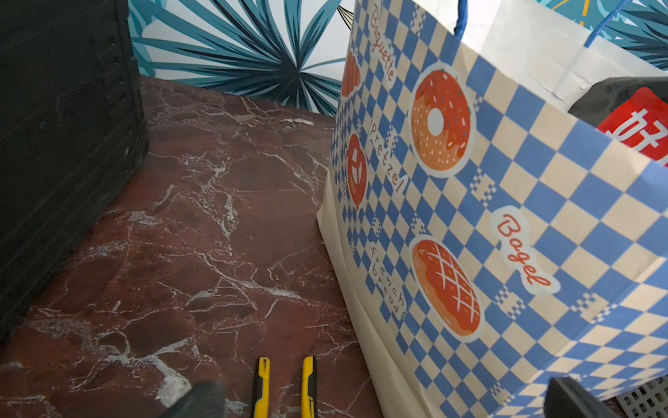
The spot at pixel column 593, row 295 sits 106 mm from the camera.
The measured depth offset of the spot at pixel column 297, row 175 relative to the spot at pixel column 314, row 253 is 91 mm.
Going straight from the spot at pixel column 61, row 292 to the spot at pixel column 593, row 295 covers 389 mm.
